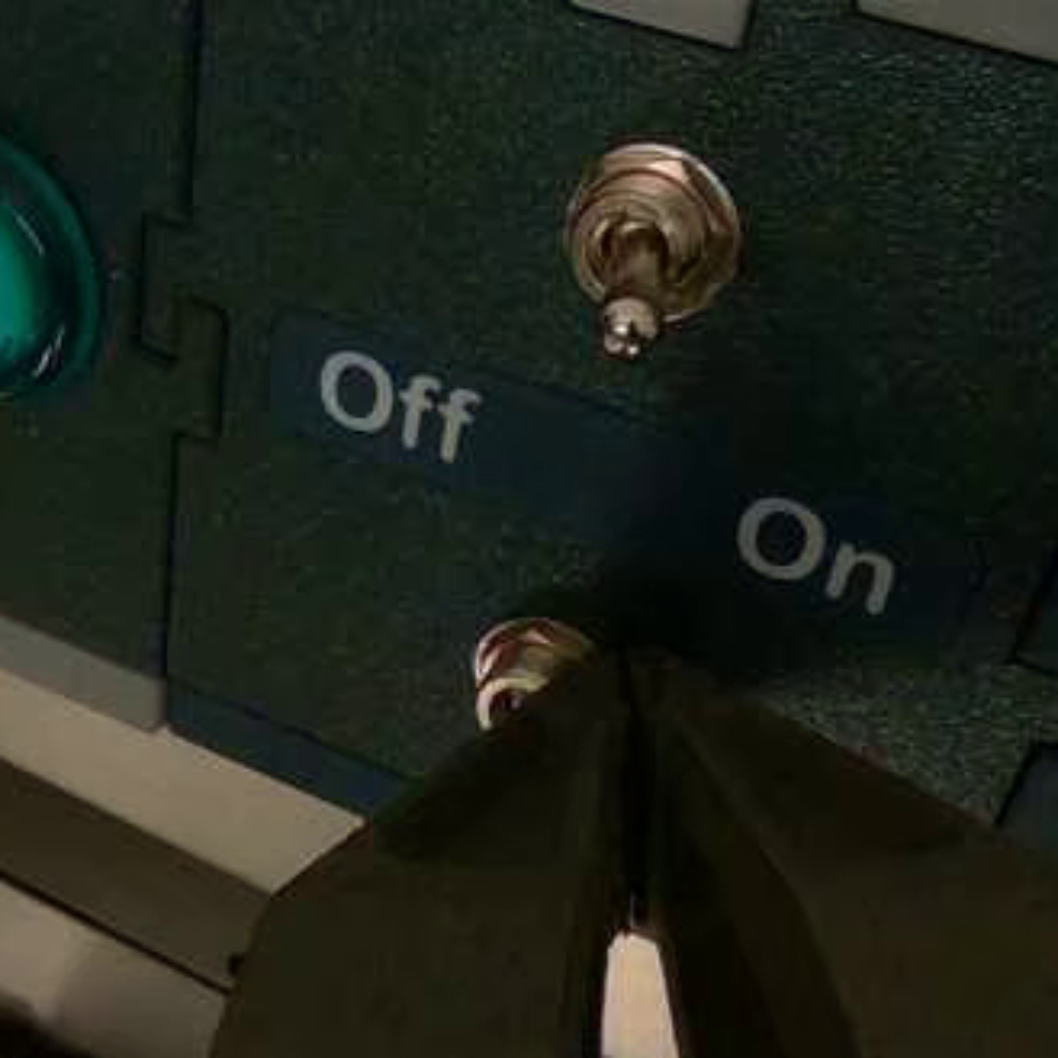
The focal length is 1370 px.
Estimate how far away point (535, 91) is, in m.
0.127
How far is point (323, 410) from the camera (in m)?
0.150
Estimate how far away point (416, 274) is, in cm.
13.9
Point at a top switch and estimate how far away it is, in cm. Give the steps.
Pixel: (644, 258)
Edges: (609, 152), (691, 316)
Apparent size = sqrt((691 - 609)**2 + (316 - 152)**2) = 183 px
Physical size ~ 1.7 cm
Distance from the camera = focal length * physical size / apparent size = 1370 * 1.7 / 183 = 12.7 cm
